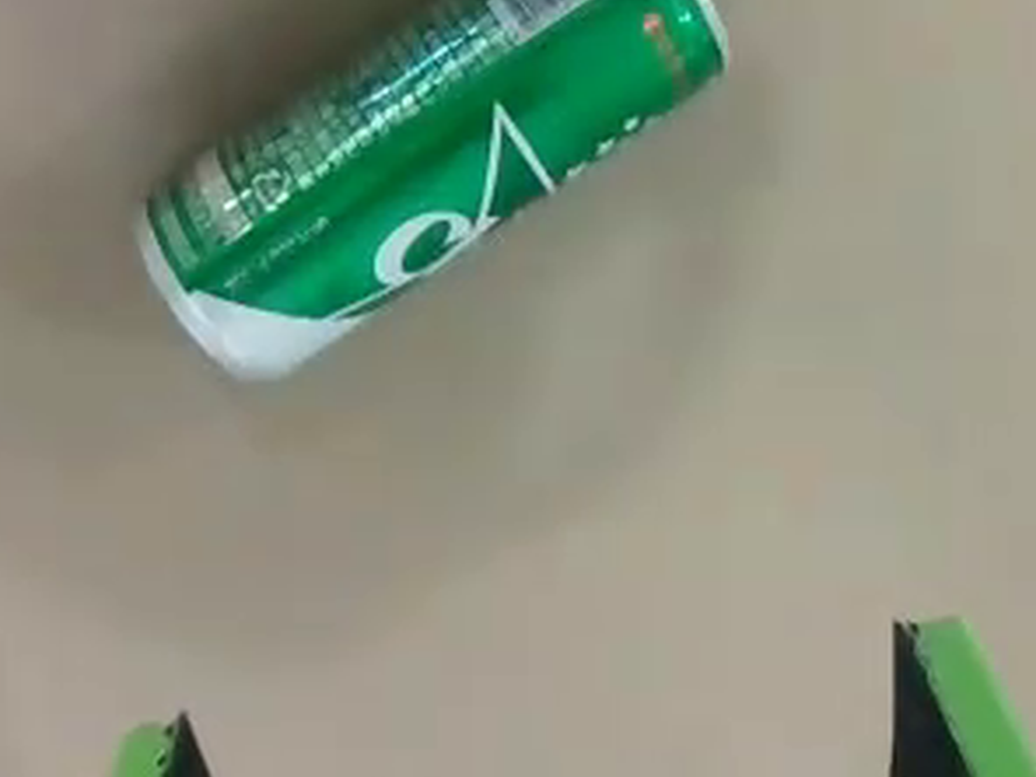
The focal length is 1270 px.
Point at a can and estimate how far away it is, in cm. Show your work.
Pixel: (439, 138)
Edges: (371, 51), (491, 228)
Apparent size = √((491 − 371)² + (228 − 51)²) = 214 px
True size ≈ 4.6 cm
Distance from the camera = focal length × true size / apparent size = 1270 × 4.6 / 214 = 27.3 cm
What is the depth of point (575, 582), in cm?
36.0
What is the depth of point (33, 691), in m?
0.347
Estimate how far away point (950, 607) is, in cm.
38.5
